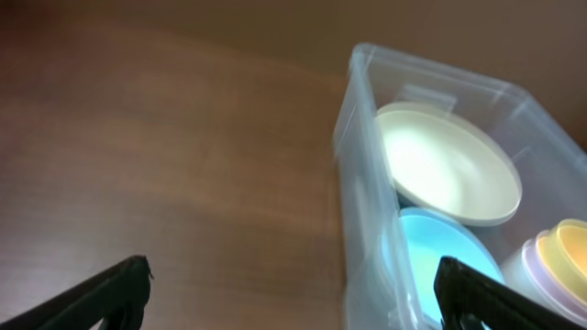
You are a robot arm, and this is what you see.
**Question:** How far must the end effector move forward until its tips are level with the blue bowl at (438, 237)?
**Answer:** Approx. 17.5 cm.

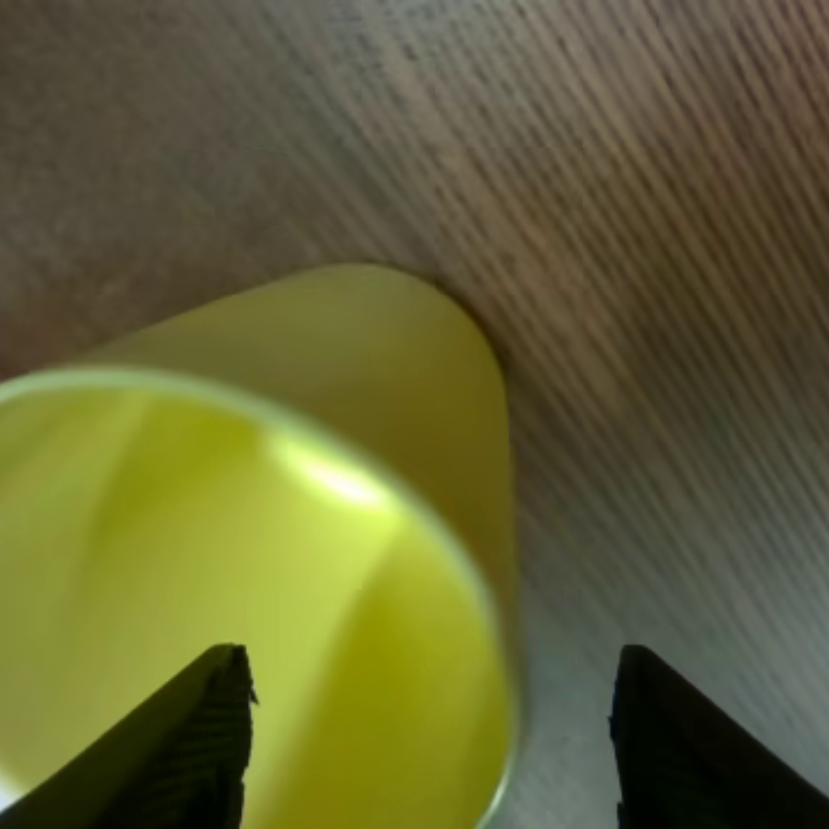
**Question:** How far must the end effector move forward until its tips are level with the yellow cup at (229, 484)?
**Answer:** Approx. 6.2 cm.

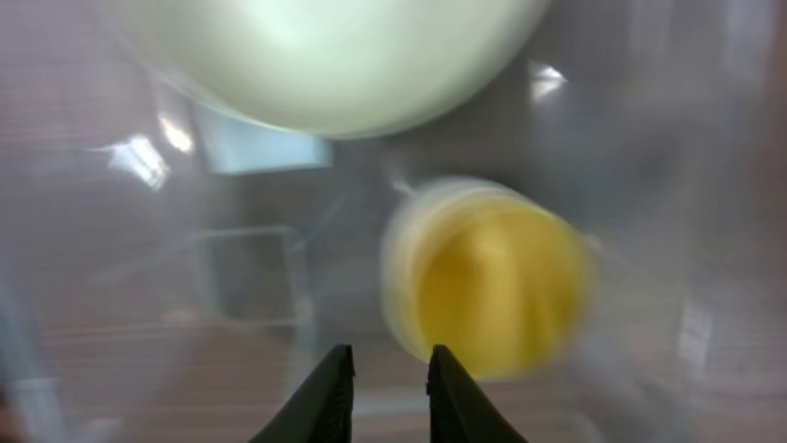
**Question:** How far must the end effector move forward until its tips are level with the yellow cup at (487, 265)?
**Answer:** Approx. 6.1 cm.

